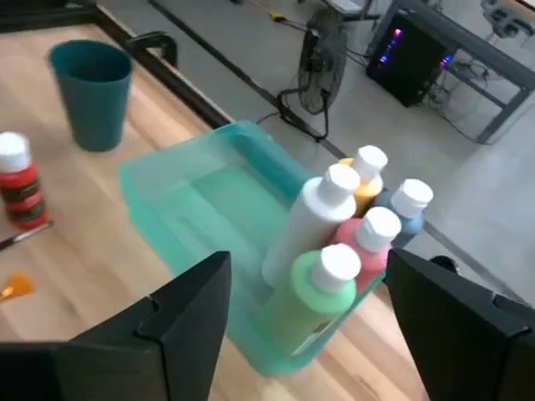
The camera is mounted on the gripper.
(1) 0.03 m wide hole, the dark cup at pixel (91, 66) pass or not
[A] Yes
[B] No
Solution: B
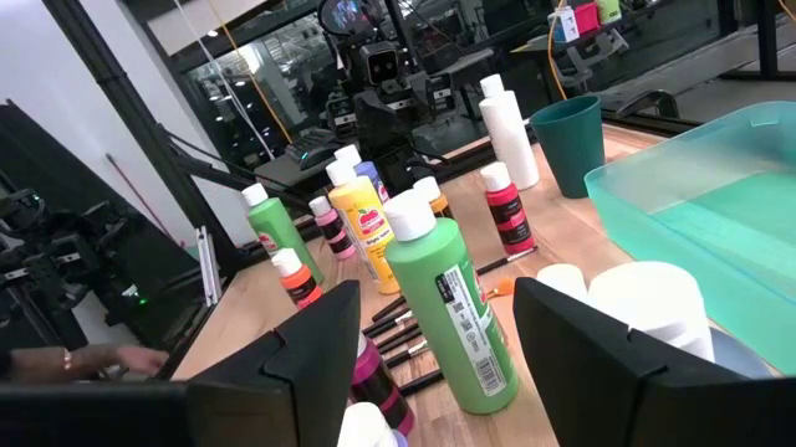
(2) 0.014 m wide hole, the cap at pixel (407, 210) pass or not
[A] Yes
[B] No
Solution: B
